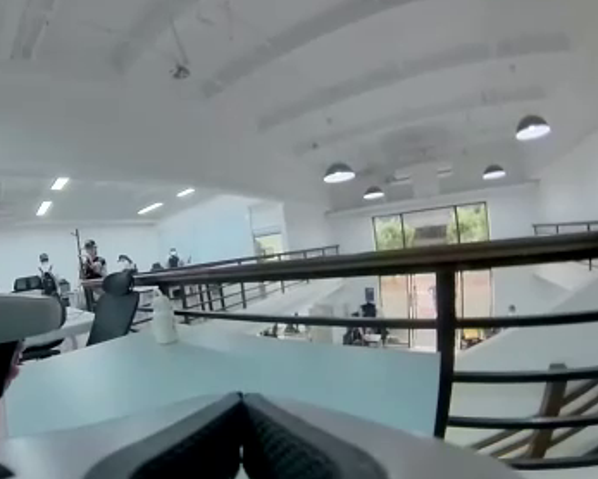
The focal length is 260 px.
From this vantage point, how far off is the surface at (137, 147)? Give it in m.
Looks like 2.758 m.
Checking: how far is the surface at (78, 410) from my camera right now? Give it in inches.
Roughly 14.9 in.
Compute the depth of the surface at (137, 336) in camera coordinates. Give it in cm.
I'd say 95.6 cm.
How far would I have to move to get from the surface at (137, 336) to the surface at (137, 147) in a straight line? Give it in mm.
Approximately 2735 mm.
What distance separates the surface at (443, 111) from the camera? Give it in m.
4.564 m.
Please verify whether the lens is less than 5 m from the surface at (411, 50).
Yes.
